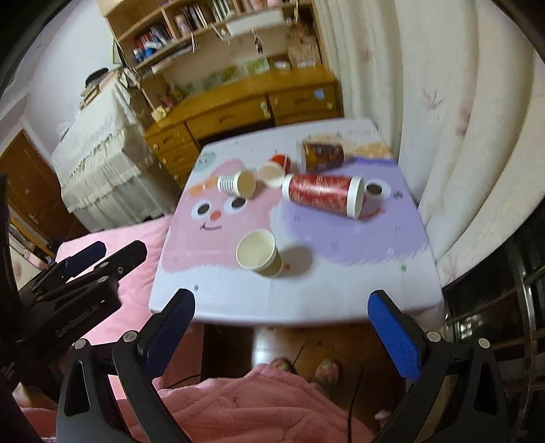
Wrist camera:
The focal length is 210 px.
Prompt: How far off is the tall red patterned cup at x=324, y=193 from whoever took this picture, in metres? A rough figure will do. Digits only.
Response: 0.44

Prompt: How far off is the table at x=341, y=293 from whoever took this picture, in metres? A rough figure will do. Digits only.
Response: 0.39

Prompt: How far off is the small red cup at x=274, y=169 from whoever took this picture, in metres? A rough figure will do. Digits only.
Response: 0.54

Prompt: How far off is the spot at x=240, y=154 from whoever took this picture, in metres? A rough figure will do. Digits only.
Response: 0.73

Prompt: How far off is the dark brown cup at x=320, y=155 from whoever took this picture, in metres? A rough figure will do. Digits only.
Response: 0.52

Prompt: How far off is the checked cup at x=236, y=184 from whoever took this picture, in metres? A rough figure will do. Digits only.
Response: 0.52

